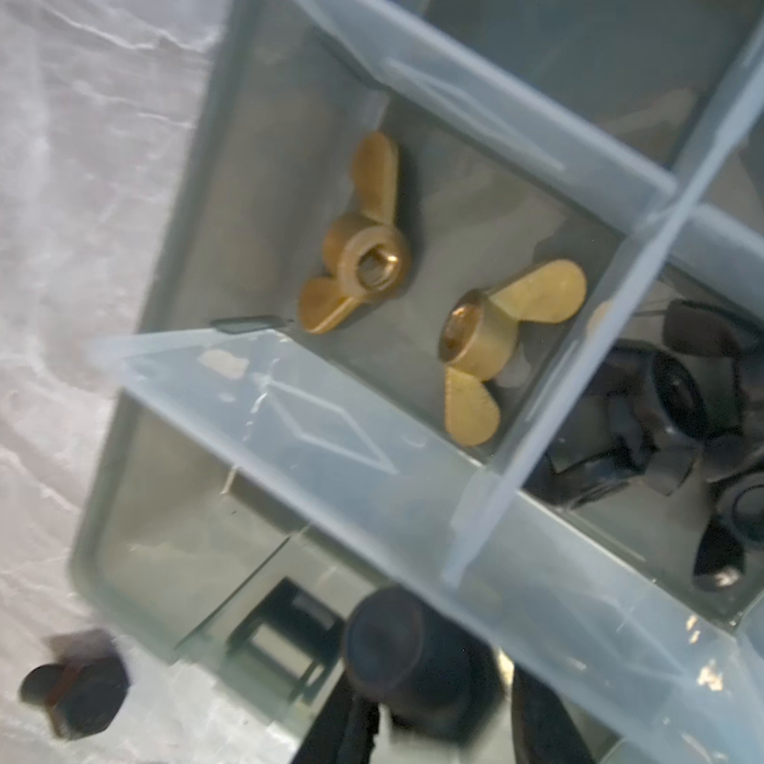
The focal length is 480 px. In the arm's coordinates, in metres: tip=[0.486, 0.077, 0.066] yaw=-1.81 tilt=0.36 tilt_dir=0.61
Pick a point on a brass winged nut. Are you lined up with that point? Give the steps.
Brass winged nut: pixel (479, 340)
Where the gripper would land: (482, 559)
Offset right in the image ≈ 0.002 m
Offset up in the image ≈ 0.061 m
Image right, in the arm's axes = (cos(yaw), sin(yaw)) = (cos(-1.81), sin(-1.81)) = (-0.237, -0.972)
Image up, in the arm's axes = (-sin(yaw), cos(yaw)) = (0.972, -0.237)
Move = offset right · image right + offset up · image up = 0.002 · (-0.237, -0.972) + 0.061 · (0.972, -0.237) = (0.059, -0.016) m
Goal = tip + move = (0.486, 0.077) + (0.059, -0.016) = (0.545, 0.061) m
Distance to move = √(0.059² + (-0.016)²) = 0.061 m
Lined up (within 0.02 m)? 0.061 ≥ 0.02, so no
